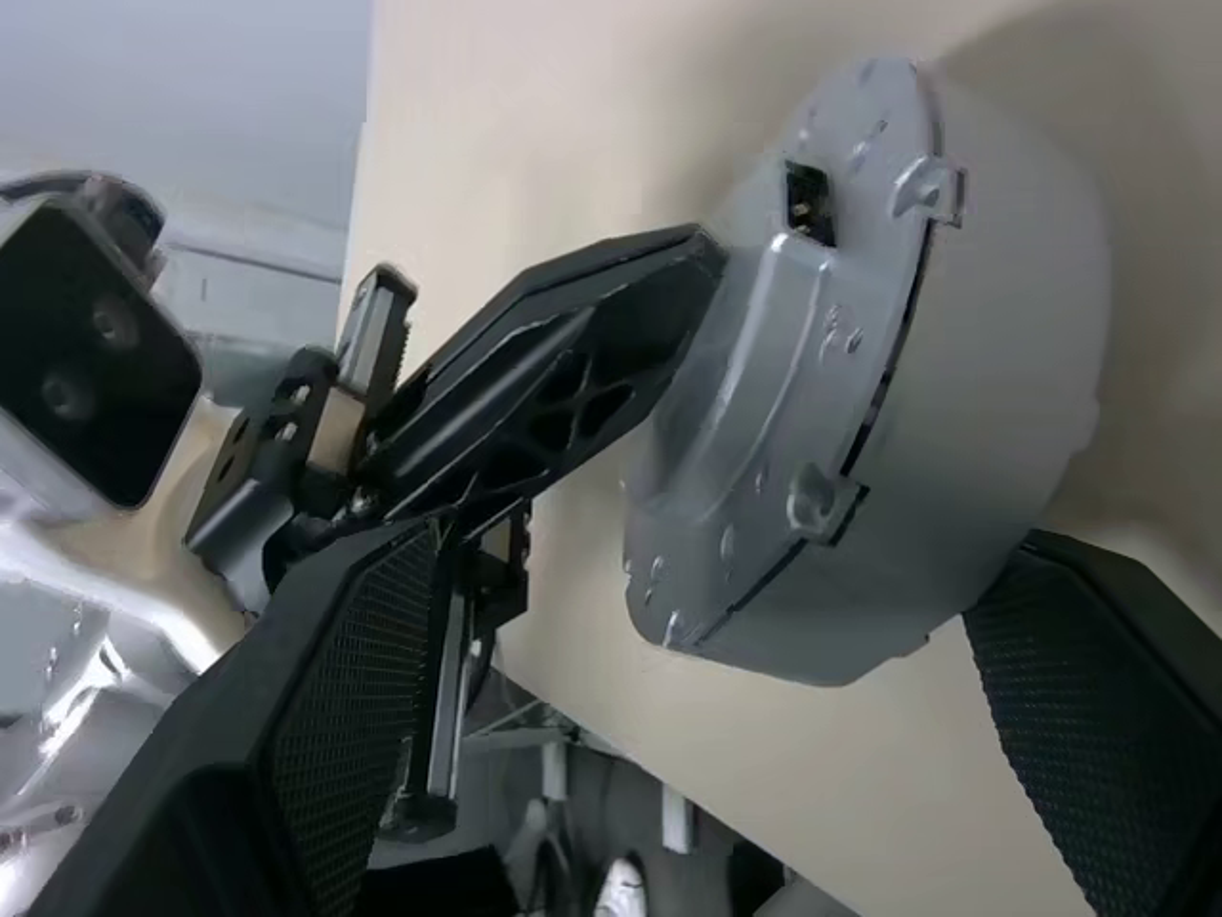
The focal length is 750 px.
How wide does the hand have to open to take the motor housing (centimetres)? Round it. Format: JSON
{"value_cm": 5}

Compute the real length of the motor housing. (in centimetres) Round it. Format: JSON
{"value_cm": 7}

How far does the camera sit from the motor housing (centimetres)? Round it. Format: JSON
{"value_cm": 7}

